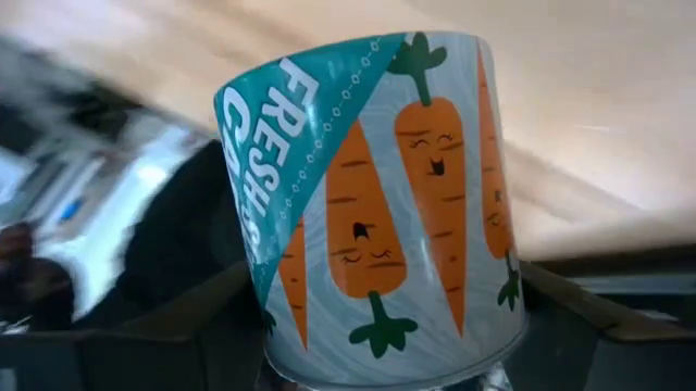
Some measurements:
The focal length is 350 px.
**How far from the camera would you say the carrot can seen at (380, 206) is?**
59 mm

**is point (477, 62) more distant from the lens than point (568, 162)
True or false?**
false

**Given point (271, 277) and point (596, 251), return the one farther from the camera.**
point (596, 251)

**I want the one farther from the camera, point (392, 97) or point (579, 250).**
point (579, 250)

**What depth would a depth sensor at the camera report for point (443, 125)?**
60 mm

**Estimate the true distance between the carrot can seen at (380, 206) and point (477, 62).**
33 mm

